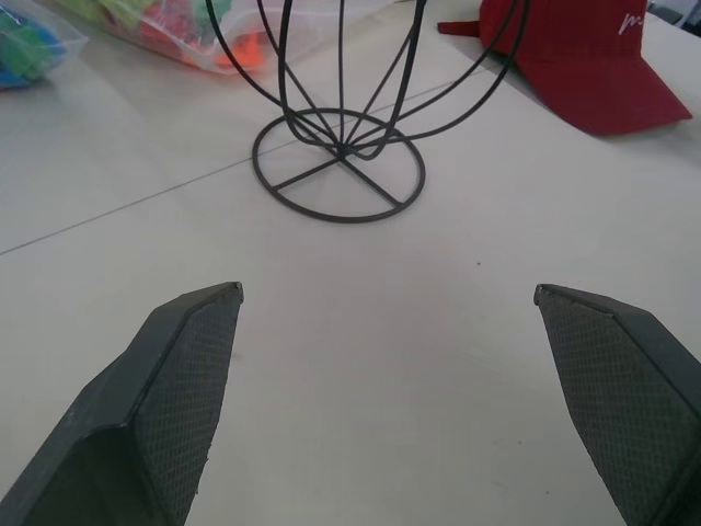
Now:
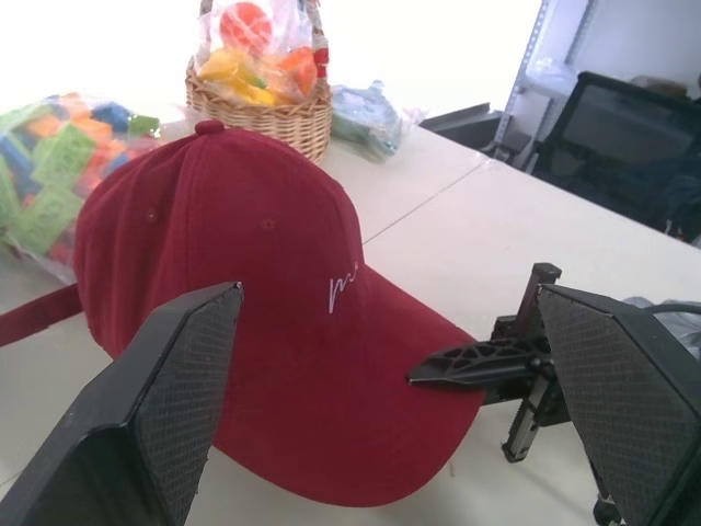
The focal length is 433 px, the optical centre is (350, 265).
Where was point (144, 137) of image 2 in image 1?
out of view
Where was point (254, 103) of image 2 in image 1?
out of view
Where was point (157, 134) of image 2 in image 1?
out of view
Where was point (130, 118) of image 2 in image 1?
out of view
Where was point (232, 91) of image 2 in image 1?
out of view
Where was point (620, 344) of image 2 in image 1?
on the gripper
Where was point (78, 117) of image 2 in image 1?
out of view
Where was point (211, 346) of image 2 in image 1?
on the gripper
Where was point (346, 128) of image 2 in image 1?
out of view
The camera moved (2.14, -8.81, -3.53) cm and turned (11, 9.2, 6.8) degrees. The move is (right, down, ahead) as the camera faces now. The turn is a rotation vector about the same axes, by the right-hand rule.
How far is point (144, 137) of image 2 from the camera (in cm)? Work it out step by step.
In image 1: out of view, so can't triangulate
Estimated depth: about 49.1 cm
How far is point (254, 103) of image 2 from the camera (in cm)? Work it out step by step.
In image 1: out of view, so can't triangulate
Estimated depth: about 54.2 cm
